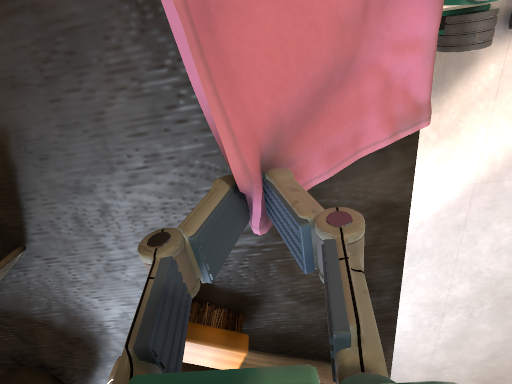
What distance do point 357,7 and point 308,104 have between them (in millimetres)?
54

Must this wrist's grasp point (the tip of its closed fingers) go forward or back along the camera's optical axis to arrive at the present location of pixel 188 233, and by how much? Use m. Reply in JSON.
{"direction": "back", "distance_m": 0.029}

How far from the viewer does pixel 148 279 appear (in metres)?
0.084

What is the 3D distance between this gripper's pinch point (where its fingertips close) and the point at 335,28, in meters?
0.088

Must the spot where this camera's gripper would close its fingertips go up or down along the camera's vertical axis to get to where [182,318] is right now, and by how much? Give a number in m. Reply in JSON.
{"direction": "down", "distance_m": 0.032}

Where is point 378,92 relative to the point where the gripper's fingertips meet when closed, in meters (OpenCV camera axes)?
(0.073, -0.065, 0.050)

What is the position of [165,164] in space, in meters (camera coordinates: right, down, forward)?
(-0.071, -0.022, 0.233)

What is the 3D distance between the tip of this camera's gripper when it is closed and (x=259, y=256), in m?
0.165

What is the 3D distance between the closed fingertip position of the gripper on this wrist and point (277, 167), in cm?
2.2

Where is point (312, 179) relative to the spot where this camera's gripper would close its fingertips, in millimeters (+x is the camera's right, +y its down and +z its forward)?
(31, -13, 36)

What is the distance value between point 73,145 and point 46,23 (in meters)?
0.081

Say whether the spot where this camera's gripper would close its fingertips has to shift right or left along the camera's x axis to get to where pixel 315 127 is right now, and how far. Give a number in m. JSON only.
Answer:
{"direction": "right", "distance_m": 0.031}

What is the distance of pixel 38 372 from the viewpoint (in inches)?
14.70

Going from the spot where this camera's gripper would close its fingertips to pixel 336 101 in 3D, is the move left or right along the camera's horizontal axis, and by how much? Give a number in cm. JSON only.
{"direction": "right", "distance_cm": 4.3}

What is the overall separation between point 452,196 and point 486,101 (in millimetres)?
343

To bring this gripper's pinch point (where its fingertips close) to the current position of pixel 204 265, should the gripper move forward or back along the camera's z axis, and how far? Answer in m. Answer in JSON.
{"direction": "back", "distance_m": 0.024}

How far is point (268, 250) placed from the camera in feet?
0.913

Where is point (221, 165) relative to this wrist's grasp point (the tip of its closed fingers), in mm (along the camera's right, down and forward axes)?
(-27, -27, 106)

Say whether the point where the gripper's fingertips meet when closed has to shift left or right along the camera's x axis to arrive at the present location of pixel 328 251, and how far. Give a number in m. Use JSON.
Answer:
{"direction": "right", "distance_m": 0.020}

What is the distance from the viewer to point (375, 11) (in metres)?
0.155
